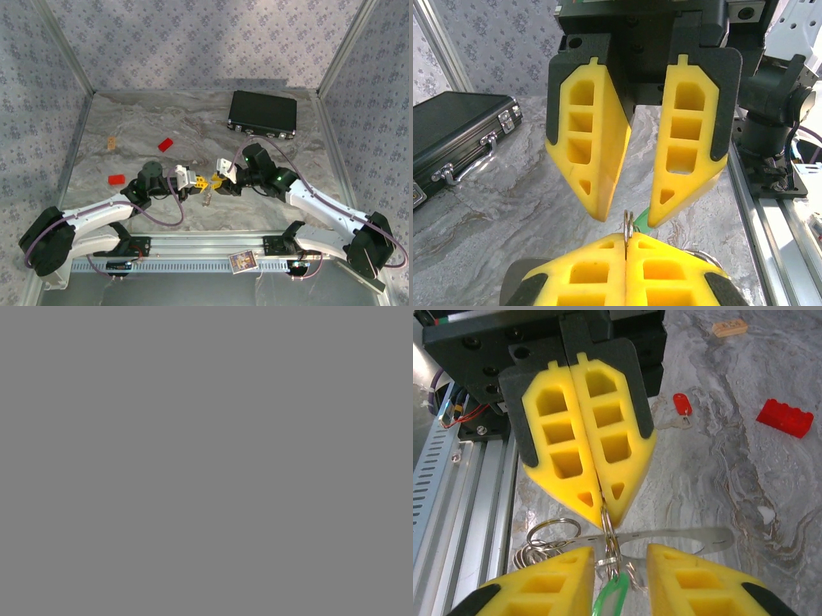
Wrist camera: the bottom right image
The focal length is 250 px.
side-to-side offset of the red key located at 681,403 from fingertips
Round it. Right 10 centimetres
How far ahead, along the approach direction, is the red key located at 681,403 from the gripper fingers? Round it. 31 centimetres
